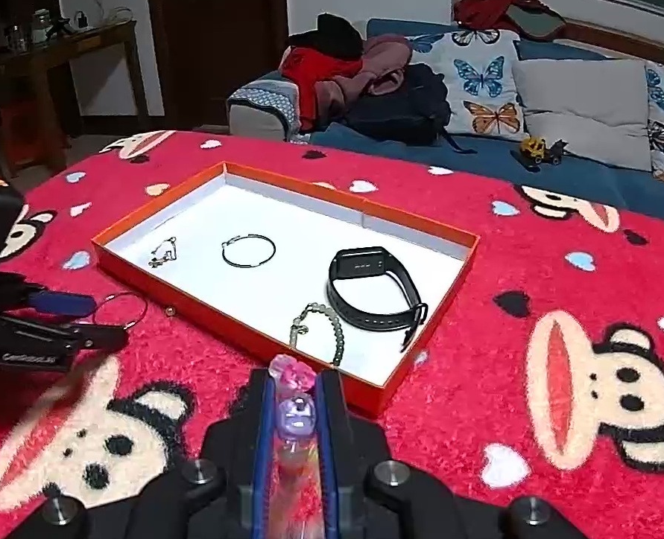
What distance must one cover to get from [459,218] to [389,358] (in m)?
0.211

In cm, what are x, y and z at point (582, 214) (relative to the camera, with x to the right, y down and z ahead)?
(29.3, -6.3, 47.5)

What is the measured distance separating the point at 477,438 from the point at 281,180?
326 mm

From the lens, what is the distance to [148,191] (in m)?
0.529

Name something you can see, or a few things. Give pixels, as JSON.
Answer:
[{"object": "beaded charm bracelet", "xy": [295, 416]}]

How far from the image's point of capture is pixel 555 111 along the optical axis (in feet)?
5.059

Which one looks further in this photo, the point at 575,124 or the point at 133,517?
the point at 575,124

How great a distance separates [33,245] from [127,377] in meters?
0.260

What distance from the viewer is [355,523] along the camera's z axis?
0.066m

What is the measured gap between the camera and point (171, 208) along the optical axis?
18.11 inches

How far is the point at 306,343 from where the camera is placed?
12.81 inches

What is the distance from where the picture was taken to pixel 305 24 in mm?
2001

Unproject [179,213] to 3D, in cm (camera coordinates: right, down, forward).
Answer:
(-16.4, -6.1, 47.2)

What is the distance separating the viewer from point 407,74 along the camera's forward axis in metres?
1.566

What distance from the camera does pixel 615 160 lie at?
4.714ft

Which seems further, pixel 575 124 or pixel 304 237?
pixel 575 124

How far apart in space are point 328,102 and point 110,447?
1.426 metres
